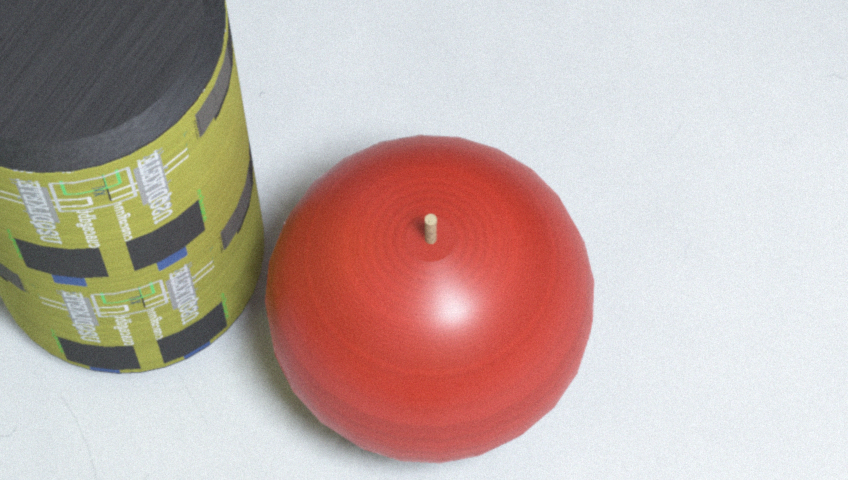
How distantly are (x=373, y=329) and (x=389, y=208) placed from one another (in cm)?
2.7

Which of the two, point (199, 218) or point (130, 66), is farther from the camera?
point (199, 218)

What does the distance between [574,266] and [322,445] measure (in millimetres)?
82

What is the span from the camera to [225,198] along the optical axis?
466 millimetres

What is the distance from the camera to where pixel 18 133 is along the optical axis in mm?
410

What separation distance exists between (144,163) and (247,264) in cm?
9.0

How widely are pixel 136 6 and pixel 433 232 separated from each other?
80 millimetres

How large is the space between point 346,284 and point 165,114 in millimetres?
66

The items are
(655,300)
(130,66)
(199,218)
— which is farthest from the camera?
(655,300)

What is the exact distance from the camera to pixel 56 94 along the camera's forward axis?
1.357 feet

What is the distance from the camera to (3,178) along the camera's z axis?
0.42m

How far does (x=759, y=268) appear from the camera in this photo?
532 mm

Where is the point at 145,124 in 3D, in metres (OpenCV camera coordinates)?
(-0.053, -0.022, 0.413)

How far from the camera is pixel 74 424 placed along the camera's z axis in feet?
1.69

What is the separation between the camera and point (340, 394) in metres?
0.47

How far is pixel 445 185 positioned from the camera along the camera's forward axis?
467 mm

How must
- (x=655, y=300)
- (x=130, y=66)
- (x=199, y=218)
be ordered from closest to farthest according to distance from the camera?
(x=130, y=66) → (x=199, y=218) → (x=655, y=300)

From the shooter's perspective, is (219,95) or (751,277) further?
(751,277)

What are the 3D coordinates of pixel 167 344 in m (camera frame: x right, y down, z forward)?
(-0.060, 0.024, 0.505)

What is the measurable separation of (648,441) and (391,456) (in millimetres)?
69

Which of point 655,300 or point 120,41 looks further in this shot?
point 655,300

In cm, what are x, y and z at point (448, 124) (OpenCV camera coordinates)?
(0.6, -2.9, 54.7)

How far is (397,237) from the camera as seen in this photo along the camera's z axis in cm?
46.1
